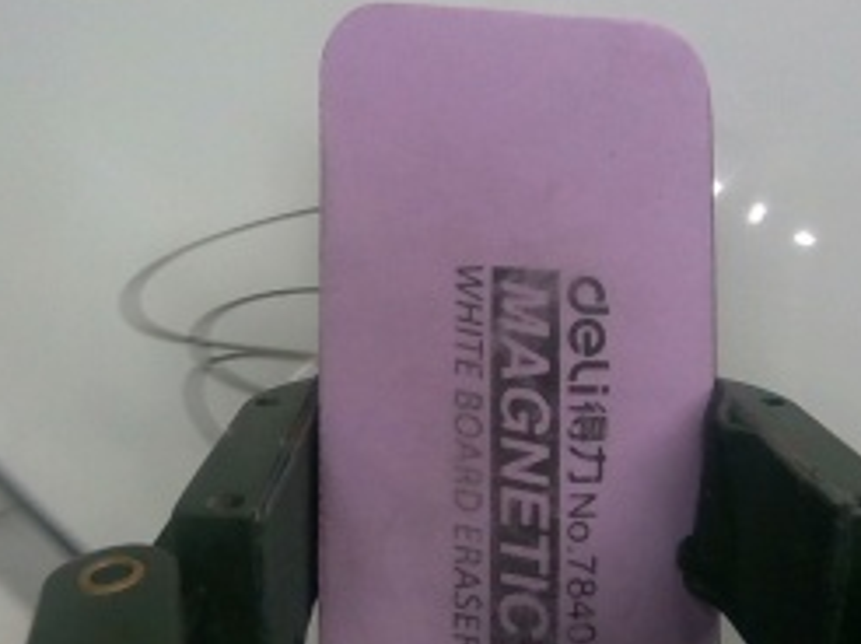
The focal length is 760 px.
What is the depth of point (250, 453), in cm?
7.9
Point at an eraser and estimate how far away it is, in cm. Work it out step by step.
Location: (519, 638)
Opposite edges: (323, 411), (701, 411)
Size in the image = 701 - 323 = 378 px
True size: about 4.5 cm
Depth = focal length * true size / size in the image = 760 * 4.5 / 378 = 9.0 cm
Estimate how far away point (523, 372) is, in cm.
8.8
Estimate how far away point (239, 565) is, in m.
0.07
